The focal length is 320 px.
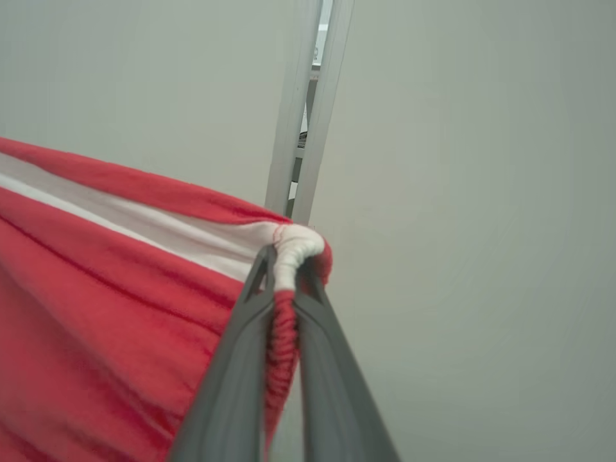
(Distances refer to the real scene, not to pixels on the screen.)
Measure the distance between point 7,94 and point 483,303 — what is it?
3.446 feet

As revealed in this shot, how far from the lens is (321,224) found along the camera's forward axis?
521mm

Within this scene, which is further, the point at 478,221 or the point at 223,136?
the point at 223,136

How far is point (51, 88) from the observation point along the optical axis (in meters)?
0.630

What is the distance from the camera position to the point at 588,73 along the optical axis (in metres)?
0.407

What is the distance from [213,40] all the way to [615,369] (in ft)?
2.569

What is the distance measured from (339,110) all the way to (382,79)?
2.82 inches

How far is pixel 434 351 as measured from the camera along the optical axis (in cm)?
50.2

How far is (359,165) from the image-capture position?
49.6 cm

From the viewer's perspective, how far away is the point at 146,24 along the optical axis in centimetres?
56.7

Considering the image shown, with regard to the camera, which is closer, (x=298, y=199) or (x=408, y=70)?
(x=408, y=70)

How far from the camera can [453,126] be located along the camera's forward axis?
458 millimetres

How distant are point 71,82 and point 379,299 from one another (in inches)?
29.83

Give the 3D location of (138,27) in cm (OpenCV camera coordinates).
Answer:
(-32.5, -39.4, 57.1)

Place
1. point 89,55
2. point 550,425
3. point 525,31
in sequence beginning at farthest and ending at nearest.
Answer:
point 89,55
point 550,425
point 525,31

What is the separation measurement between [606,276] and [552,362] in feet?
0.443

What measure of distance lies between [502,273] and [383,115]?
27.8cm

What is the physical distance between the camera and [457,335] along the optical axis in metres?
0.492

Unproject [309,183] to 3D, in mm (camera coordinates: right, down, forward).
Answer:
(2, -79, 527)

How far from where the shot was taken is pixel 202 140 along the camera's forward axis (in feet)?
1.872

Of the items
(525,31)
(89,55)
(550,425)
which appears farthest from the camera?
(89,55)

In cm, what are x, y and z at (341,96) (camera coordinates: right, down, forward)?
(5.0, -20.5, 49.1)

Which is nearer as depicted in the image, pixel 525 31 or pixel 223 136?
pixel 525 31
